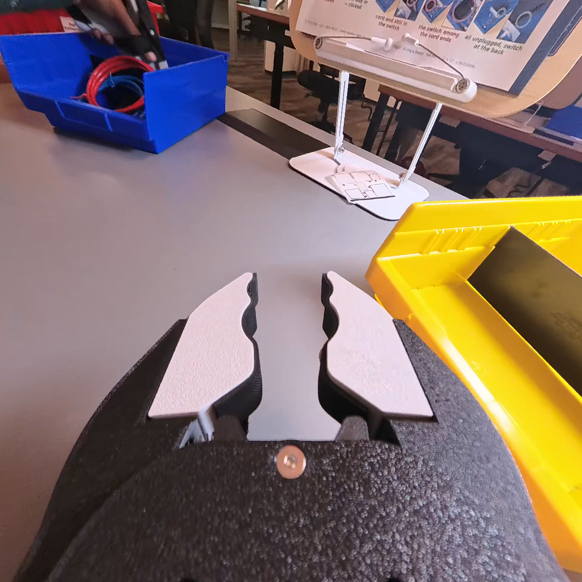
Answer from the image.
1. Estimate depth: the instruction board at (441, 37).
26.4 centimeters or so.
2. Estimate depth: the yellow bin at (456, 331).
24.4 centimeters or so.
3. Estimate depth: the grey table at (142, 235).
27.0 centimeters or so.
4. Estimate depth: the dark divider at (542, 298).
23.1 centimeters or so.
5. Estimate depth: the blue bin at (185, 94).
40.3 centimeters or so.
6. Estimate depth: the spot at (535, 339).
24.2 centimeters or so.
